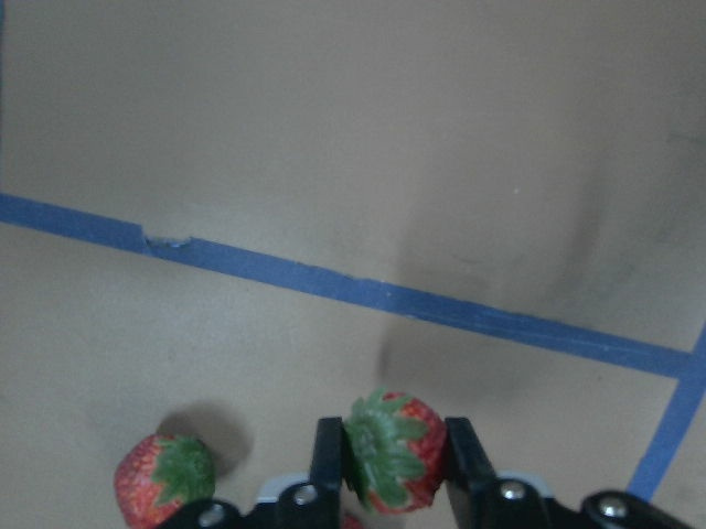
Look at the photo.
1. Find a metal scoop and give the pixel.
I don't see any metal scoop in this image.
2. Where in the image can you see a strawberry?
(394, 454)
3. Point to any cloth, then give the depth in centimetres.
I'd need a view that shows the cloth, and this one doesn't.
